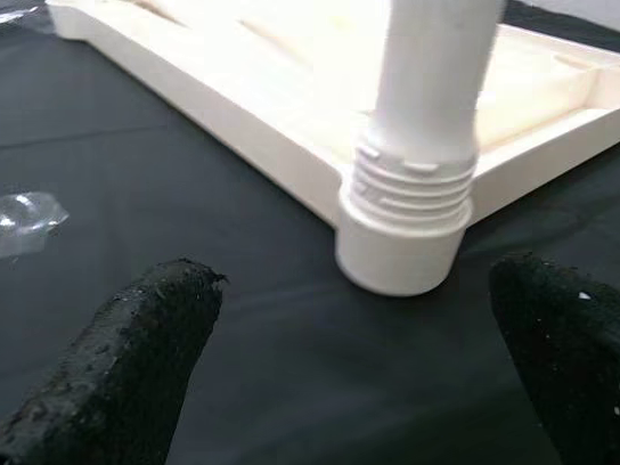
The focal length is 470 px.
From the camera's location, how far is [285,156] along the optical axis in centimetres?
25.6

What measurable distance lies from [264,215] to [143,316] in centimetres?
17.7

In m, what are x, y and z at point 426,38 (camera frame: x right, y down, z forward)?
(0.036, -0.059, 0.142)

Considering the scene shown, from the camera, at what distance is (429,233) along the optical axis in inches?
7.13

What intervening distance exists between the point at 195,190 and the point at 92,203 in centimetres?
5.4

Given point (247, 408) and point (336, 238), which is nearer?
point (247, 408)

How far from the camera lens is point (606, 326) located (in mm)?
68

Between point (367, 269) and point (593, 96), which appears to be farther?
point (593, 96)

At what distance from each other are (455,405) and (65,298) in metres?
0.161

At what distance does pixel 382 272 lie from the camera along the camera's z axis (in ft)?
0.647

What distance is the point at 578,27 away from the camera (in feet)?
2.265

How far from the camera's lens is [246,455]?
14.6 centimetres

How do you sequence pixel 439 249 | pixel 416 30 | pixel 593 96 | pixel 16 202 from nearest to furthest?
pixel 416 30 → pixel 439 249 → pixel 16 202 → pixel 593 96

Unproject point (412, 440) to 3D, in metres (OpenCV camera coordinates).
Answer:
(0.034, 0.070, 0.156)

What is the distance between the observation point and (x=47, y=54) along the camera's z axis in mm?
463

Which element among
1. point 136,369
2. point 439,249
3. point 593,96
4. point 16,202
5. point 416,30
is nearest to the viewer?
point 136,369

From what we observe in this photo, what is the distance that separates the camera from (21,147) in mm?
303

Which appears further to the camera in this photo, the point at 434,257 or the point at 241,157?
the point at 241,157

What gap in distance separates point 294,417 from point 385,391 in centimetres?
3.4

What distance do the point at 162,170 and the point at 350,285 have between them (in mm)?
147

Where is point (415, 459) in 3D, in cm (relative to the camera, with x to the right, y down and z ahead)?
(3.5, 7.5, 15.3)

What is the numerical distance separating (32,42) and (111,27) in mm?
131

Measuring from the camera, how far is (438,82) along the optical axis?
14.9cm
